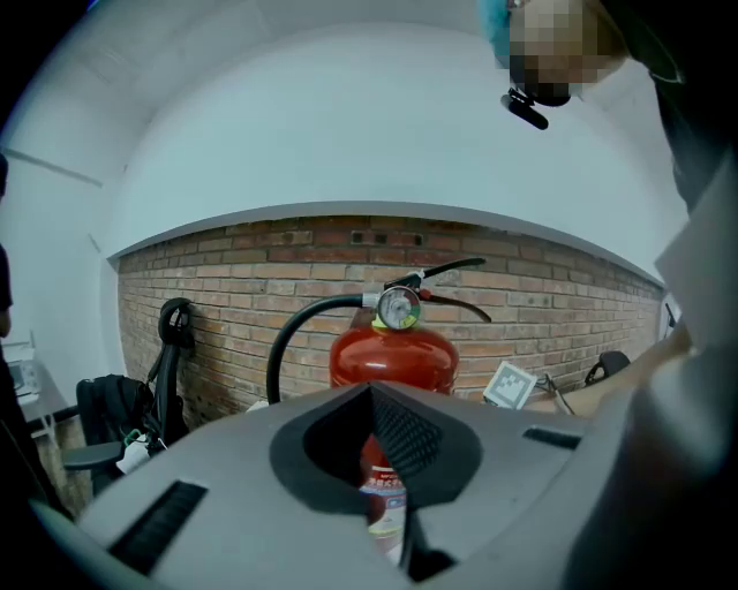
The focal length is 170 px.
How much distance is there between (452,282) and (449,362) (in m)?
0.450

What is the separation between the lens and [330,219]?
1.813ft

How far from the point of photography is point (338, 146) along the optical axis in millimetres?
395

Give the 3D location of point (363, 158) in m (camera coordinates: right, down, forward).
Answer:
(-0.011, -0.368, 0.393)

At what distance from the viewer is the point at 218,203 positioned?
429mm

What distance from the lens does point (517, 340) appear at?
0.510m

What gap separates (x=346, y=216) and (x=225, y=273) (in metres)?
0.539

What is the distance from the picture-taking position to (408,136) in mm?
381

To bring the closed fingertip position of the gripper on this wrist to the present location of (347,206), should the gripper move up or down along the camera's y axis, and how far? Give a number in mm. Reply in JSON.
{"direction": "up", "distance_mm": 297}

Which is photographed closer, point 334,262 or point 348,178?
point 348,178

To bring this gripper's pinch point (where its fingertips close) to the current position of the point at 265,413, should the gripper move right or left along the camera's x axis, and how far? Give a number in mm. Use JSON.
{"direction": "left", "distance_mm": 56}

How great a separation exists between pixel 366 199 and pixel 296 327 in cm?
36.5

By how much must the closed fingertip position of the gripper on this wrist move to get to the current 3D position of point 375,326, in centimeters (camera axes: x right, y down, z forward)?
(-0.1, -2.5, 5.0)

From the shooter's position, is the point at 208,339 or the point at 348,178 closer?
the point at 348,178

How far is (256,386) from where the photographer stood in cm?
58.1

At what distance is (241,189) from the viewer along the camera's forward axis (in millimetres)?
421

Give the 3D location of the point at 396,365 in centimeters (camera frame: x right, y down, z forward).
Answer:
(2.2, 5.4, 12.8)

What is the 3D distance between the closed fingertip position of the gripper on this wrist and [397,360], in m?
0.024

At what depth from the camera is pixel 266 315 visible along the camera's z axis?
0.574 meters

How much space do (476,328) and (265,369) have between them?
2.534 ft

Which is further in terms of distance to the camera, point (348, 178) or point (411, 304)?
point (348, 178)

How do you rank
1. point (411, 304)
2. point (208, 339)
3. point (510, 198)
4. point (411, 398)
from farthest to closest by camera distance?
point (208, 339) → point (510, 198) → point (411, 304) → point (411, 398)

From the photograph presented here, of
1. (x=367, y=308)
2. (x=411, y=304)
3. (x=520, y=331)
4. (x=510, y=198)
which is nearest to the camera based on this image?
(x=411, y=304)

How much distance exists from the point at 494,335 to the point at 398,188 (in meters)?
0.559

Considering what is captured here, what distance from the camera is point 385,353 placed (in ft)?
0.436

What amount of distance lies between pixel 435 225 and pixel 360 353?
532 millimetres

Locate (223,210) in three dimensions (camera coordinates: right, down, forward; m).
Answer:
(-0.465, -0.277, 0.429)
